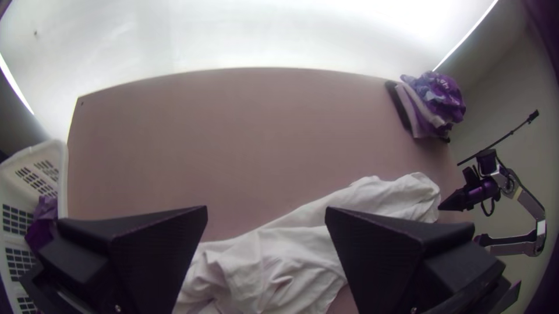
Find the distance between point (243,51) and point (162,60). Use mm. -> Best guess: 222 millimetres.
What's the distance to point (269,57) from the camera position? Use mm. -> About 533 millimetres from the camera.
hey which is further back, point (234,286) or point (243,51) -> Point (243,51).
Looking at this photo, what's the depth of point (162,60)? Use mm. -> 434 millimetres.
Could you estimate how far point (149,153) is from the camera? Use mm. -> Around 304 millimetres.
What's the camera's distance to point (174,227)? Use mm. -> Its depth is about 73 millimetres.
